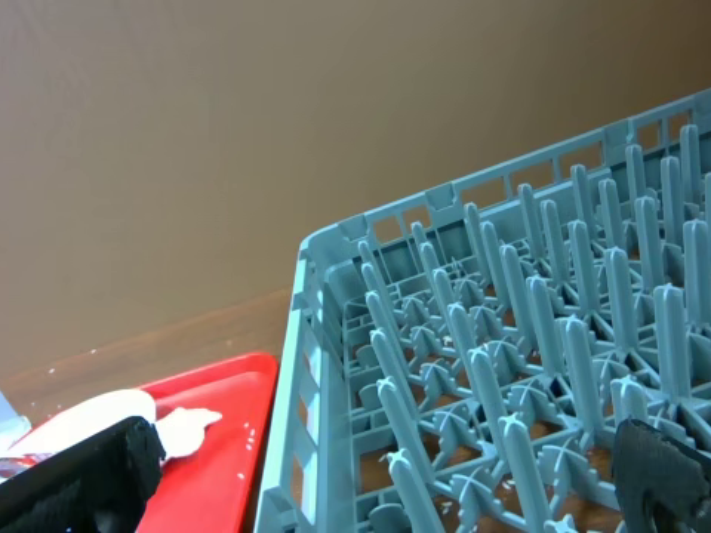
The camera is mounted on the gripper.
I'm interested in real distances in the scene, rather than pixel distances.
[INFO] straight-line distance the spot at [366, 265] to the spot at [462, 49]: 0.27 m
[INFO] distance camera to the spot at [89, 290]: 0.67 m
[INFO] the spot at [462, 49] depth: 0.52 m
